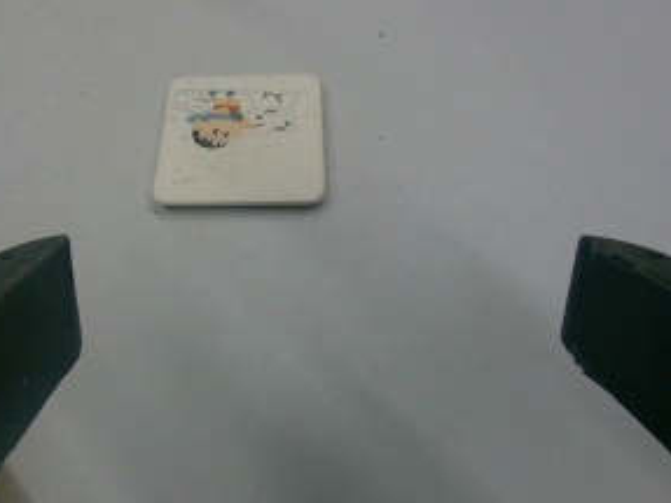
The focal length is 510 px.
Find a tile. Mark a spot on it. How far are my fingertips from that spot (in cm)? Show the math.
Where the fingertips would meet: at (315, 251), depth: about 11.2 cm
Tile: at (239, 141), depth: about 18.0 cm
Forward = object depth - fingertip depth = 18.0 - 11.2 = 6.8 cm
Right of the fingertips: about -2.1 cm
Down from the fingertips: about -3.5 cm
Distance = sqrt(forward^2 + right^2 + down^2) = sqrt(6.8^2 + (-2.1)^2 + (-3.5)^2) = 7.9 cm
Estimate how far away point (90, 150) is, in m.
0.187
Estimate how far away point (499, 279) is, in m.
0.156
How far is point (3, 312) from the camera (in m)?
0.069
